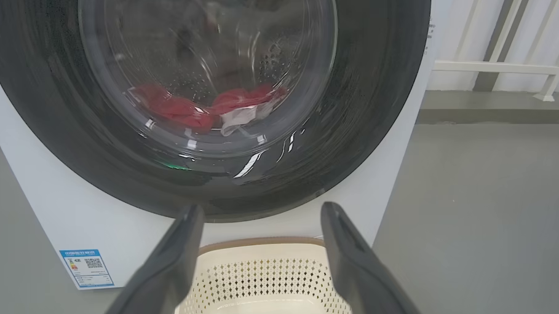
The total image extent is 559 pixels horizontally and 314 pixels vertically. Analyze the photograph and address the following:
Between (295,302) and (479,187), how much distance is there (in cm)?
81.0

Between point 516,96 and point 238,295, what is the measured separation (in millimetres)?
1689

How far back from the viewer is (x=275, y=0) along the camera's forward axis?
1.307ft

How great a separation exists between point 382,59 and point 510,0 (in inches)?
52.18

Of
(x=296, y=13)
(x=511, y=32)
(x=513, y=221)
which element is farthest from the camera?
(x=511, y=32)

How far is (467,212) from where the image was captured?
916 millimetres

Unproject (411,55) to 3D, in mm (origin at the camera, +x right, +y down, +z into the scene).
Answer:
(156, -120, 374)

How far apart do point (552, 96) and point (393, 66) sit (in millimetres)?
1636

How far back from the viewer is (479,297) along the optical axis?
25.72 inches

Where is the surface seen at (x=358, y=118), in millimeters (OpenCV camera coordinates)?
(107, -50, 416)

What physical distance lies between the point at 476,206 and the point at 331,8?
85.5cm

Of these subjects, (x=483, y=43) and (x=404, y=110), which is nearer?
(x=404, y=110)

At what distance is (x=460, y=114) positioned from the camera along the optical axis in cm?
144.8

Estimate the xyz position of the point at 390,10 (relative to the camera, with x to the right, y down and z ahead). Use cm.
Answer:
(12.4, -16.4, 35.5)

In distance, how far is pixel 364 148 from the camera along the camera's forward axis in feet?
1.421

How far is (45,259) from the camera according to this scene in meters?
0.595

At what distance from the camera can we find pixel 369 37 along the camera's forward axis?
0.375 m

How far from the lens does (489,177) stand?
1.102 metres

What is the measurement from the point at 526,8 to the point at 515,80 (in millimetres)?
342

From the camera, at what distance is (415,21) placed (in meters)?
0.355

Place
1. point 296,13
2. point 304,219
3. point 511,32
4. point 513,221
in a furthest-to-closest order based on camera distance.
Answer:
point 511,32 → point 513,221 → point 304,219 → point 296,13

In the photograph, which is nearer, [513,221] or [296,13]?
[296,13]

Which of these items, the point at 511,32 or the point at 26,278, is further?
the point at 511,32
